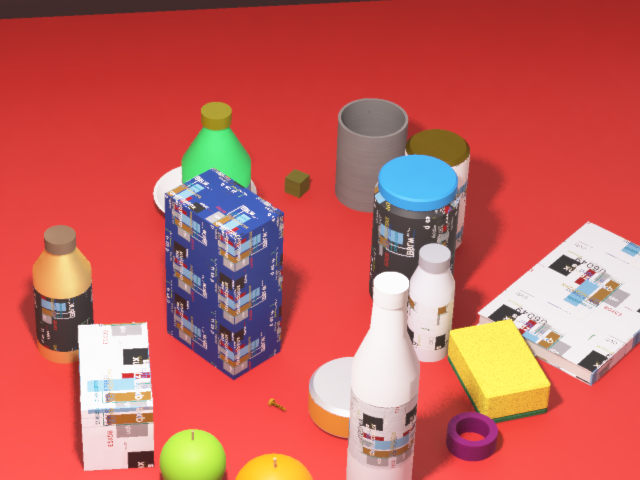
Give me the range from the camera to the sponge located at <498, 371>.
2.01 m.

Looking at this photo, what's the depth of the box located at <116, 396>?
1.90 m.

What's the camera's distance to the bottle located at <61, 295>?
2.00 m.

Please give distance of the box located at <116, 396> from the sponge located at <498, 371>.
0.37 m.

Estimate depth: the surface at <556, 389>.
2.04 m.

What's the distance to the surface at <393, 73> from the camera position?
2.48 m.

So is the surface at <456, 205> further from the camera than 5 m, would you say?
No.

